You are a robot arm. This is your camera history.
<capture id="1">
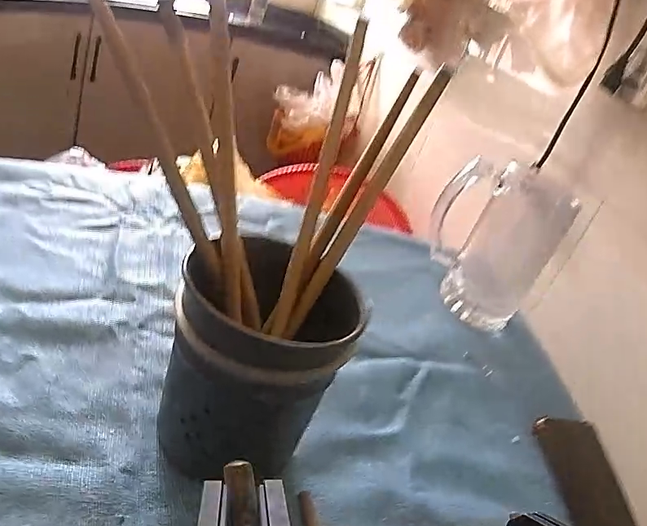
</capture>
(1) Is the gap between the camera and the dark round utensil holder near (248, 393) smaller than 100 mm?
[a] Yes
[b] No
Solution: [b]
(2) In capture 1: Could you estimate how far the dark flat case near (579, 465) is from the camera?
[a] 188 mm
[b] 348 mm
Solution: [b]
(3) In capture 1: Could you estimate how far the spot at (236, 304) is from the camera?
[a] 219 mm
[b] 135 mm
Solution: [a]
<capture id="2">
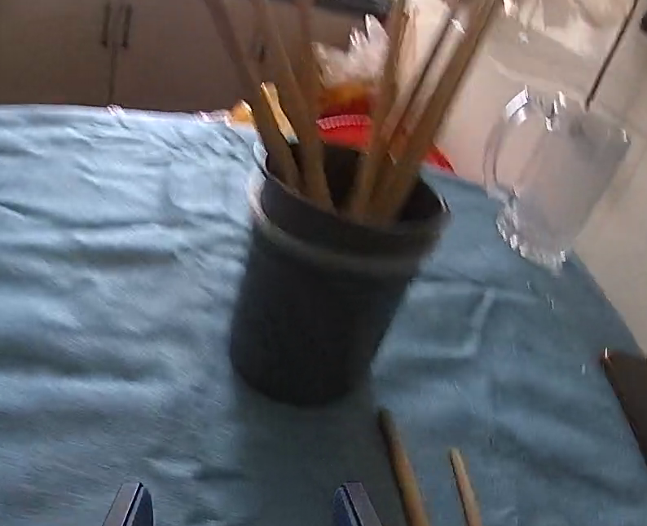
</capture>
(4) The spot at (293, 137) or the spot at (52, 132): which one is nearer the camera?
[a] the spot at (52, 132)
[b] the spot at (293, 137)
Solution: [b]
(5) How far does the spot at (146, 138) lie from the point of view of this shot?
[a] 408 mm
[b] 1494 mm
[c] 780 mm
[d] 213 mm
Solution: [a]
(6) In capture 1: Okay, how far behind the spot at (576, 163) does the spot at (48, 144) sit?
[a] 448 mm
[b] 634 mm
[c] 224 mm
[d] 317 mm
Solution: [b]
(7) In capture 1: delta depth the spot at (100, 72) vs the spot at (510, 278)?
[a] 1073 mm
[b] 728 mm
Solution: [b]
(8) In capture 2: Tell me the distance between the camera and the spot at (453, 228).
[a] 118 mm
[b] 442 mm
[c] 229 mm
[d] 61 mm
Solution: [b]
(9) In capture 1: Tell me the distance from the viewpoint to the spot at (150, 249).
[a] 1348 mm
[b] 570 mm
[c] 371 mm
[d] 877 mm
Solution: [c]
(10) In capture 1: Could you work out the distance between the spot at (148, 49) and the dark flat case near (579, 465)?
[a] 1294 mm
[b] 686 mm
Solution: [a]
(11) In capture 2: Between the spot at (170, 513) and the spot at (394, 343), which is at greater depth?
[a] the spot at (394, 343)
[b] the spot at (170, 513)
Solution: [a]
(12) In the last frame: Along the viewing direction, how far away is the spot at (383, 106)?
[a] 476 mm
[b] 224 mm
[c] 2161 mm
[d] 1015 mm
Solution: [b]
